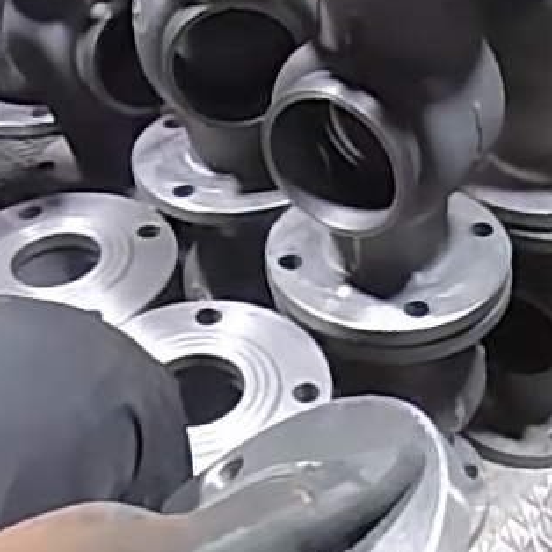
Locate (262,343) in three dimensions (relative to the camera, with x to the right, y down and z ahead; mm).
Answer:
(-8, 46, 698)

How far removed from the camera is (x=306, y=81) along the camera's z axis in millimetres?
617

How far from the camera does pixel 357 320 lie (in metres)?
0.681

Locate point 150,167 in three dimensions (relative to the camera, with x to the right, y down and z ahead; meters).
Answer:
(-0.100, -0.087, 0.831)

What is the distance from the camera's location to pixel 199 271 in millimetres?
982

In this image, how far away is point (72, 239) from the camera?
80.4 cm

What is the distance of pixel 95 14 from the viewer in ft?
2.749

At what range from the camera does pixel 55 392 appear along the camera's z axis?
36.3 cm

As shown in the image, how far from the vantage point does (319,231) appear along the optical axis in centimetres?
74.7

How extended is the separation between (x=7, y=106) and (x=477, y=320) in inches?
23.79

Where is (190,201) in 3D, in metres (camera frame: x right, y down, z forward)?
(-0.066, -0.059, 0.807)

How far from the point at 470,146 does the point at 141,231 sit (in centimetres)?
28.7

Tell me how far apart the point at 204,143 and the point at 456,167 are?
26.3 cm

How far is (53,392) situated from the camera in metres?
0.363

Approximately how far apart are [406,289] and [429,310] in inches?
0.95

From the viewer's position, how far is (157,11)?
735 millimetres
